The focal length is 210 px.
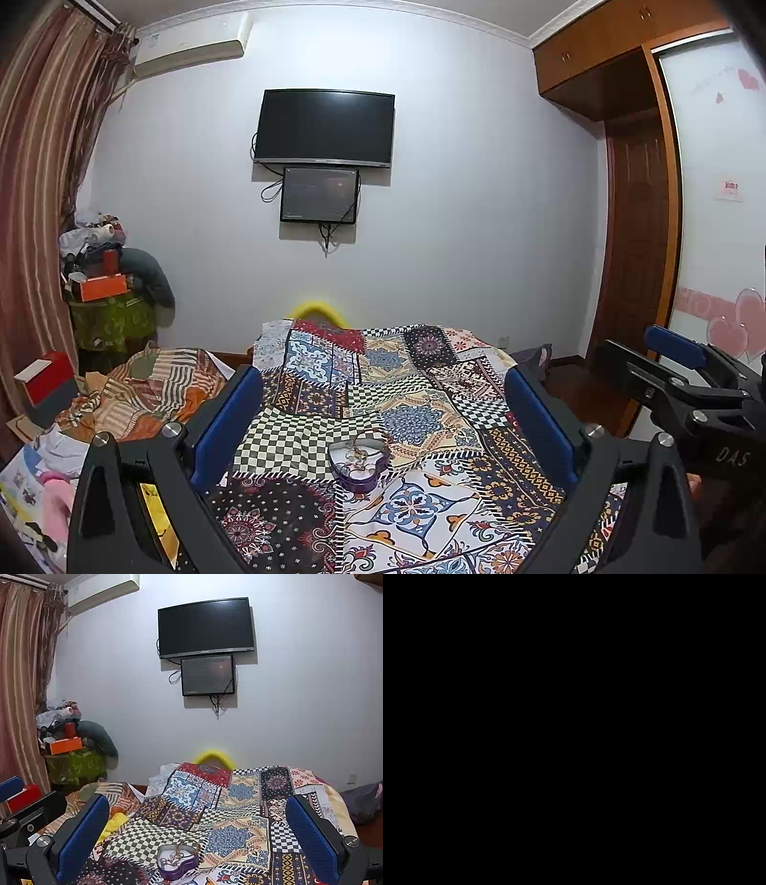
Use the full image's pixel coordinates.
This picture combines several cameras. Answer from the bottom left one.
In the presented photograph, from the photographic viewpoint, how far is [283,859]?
382 millimetres

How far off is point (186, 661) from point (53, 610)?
1.73 m

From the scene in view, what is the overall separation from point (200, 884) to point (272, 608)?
5.666ft

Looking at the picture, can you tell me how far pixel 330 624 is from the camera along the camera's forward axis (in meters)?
1.24

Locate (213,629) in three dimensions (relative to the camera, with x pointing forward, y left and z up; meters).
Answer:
(1.443, -0.163, 0.752)

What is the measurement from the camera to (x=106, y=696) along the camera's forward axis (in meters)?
1.84

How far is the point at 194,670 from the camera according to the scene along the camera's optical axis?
1.53 metres

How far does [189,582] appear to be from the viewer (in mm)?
1481

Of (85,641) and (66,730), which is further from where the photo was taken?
(85,641)

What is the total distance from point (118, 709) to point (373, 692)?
2227 millimetres

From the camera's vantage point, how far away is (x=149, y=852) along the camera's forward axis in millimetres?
480

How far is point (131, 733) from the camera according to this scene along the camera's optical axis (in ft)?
6.01

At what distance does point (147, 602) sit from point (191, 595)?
399 mm

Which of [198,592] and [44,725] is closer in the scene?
[198,592]

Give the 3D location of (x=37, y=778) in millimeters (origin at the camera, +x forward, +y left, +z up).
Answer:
(1520, 1425, -440)

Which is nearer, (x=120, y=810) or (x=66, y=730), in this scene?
(x=120, y=810)

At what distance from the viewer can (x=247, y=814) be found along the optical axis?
613 mm
